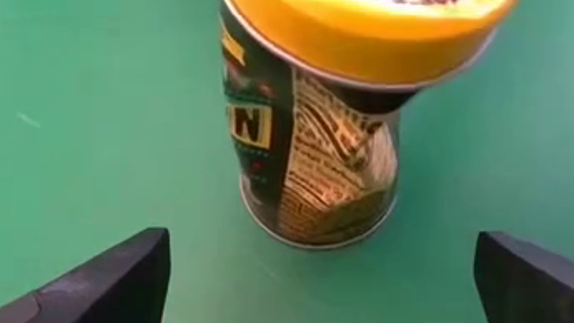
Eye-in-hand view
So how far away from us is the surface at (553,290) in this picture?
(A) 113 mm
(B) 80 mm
(B)
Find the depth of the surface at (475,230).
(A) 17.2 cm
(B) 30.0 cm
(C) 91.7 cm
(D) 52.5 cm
(A)
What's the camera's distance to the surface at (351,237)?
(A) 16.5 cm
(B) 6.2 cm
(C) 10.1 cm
(A)
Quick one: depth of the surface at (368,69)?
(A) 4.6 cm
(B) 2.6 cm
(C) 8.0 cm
(C)
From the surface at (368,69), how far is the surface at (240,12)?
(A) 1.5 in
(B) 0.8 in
(B)
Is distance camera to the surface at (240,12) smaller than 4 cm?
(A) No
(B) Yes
(A)
